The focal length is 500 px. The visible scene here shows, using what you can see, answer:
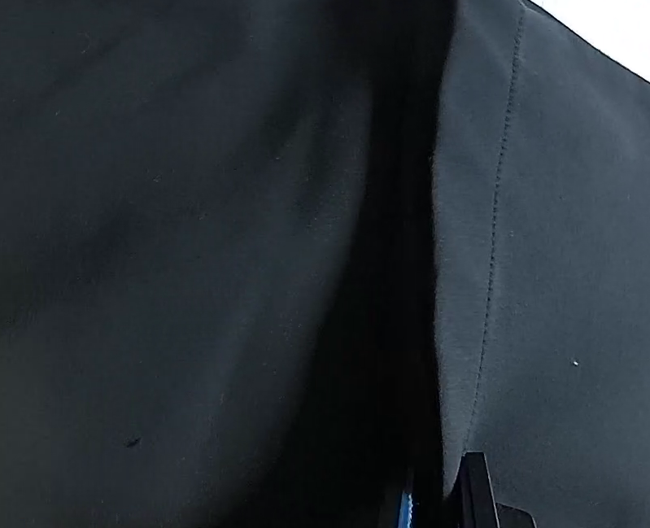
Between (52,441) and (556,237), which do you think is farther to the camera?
(556,237)

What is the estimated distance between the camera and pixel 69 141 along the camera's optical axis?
4.52 inches

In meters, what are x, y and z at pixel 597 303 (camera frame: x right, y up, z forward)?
(0.088, -0.011, 0.146)

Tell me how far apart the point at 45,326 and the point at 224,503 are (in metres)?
0.060

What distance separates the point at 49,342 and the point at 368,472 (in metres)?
0.086

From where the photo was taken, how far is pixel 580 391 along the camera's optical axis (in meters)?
0.138

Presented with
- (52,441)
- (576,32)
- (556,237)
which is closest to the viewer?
(52,441)

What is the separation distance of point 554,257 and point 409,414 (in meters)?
0.070

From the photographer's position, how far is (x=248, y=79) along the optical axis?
0.428 ft

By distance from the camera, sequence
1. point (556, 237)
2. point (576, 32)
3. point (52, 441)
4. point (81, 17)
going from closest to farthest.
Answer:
1. point (52, 441)
2. point (81, 17)
3. point (556, 237)
4. point (576, 32)

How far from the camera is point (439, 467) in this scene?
0.360 feet

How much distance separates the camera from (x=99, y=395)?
0.105m

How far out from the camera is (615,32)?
19.8cm

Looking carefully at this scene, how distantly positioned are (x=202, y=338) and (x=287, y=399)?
26 millimetres

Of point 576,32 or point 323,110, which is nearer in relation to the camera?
point 323,110

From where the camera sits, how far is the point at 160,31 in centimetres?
12.6

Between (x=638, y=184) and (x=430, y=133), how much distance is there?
0.300 ft

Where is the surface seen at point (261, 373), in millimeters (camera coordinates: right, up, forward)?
(-16, -26, 119)

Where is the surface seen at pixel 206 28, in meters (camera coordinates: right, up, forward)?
(-0.037, 0.067, 0.129)

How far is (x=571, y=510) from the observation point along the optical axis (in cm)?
12.8

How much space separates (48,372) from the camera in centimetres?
10.2

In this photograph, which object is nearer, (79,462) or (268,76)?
(79,462)
